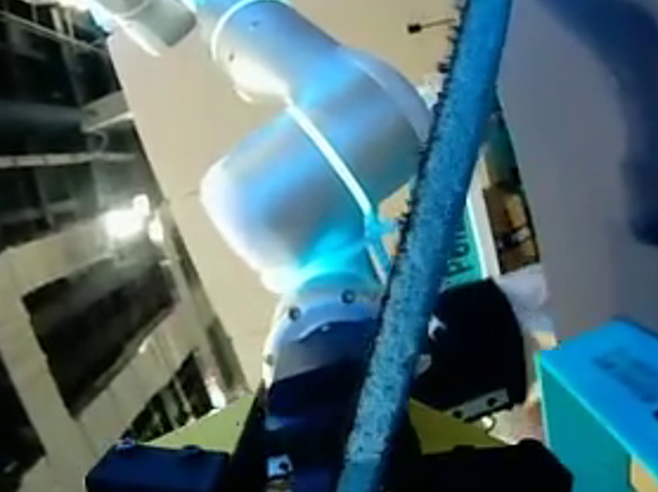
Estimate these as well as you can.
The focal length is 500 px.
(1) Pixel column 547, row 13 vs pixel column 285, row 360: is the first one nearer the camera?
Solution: no
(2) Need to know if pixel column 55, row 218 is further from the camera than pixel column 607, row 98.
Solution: yes
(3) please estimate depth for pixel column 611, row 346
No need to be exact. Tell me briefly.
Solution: 54 cm.
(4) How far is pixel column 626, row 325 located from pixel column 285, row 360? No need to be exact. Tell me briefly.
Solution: Somewhere around 53 cm.
